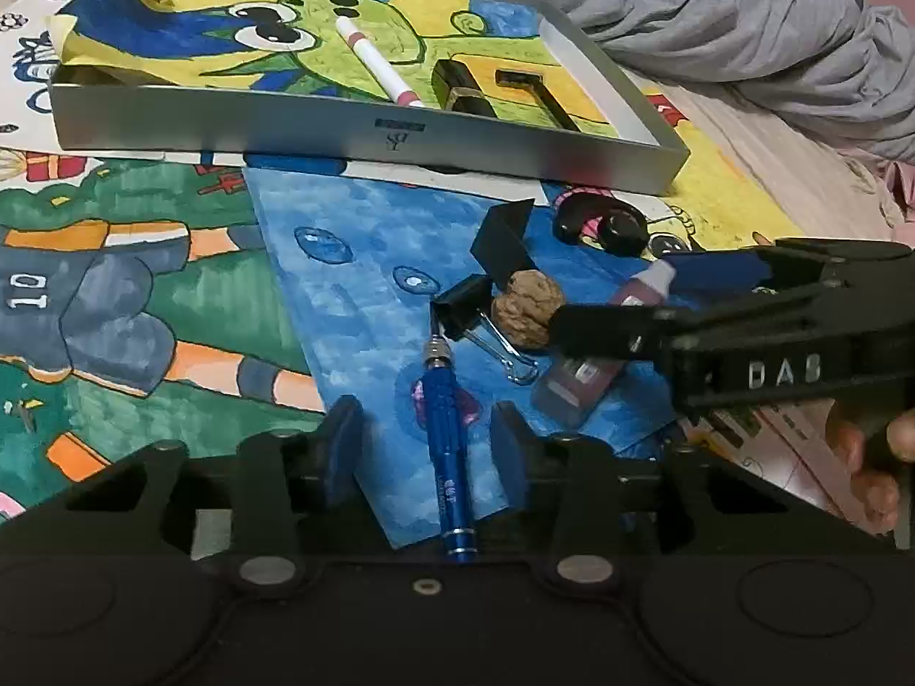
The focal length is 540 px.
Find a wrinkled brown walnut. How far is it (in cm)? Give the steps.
Position in the image: (525, 308)
Edges: (512, 346), (539, 270)
Apparent span = sqrt((539 - 512)**2 + (346 - 270)**2) = 81 px
True span ~ 3.1 cm
Distance = focal length * true span / apparent span = 540 * 3.1 / 81 = 20.7 cm
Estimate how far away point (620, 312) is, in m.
0.168
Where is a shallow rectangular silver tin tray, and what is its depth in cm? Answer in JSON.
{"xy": [348, 135], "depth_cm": 24.2}
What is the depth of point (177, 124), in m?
0.217
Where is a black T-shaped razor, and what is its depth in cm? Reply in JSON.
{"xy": [536, 93], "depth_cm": 34.3}
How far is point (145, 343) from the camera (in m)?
0.163
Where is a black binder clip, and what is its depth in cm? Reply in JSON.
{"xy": [463, 308], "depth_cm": 20.5}
